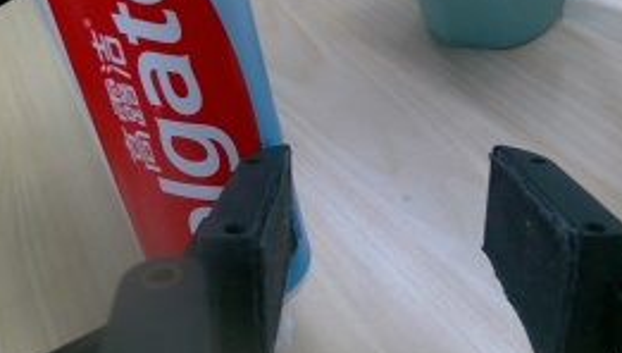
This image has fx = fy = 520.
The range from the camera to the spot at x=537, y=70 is 9 in.
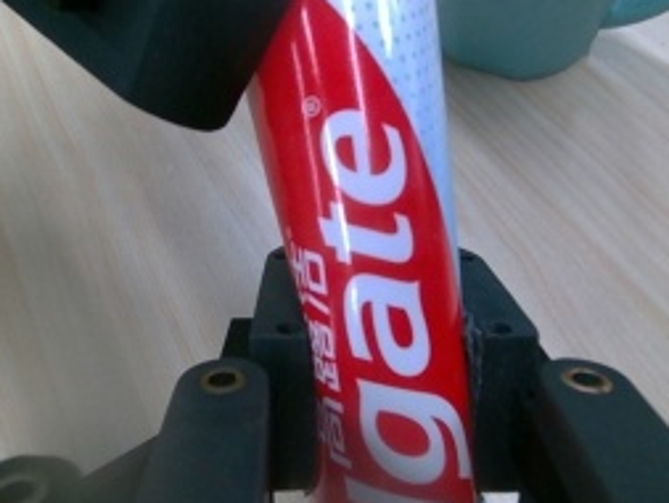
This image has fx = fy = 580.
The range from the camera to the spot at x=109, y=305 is 8 in.
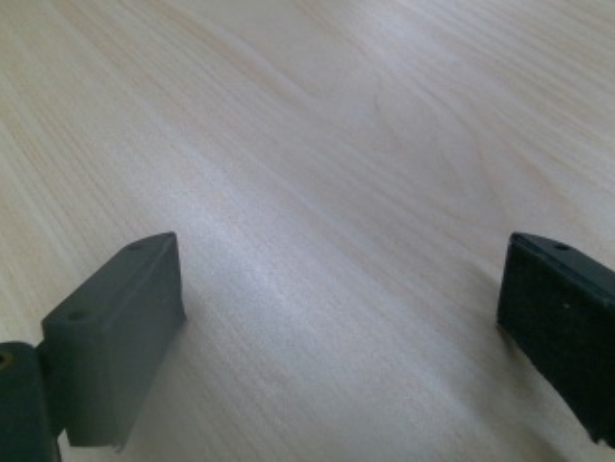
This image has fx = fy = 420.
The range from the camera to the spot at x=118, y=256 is 3 in.
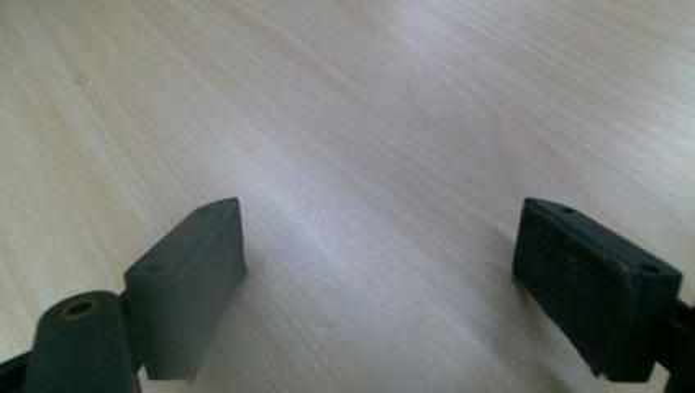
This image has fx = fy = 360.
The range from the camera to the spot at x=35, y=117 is 5 in.
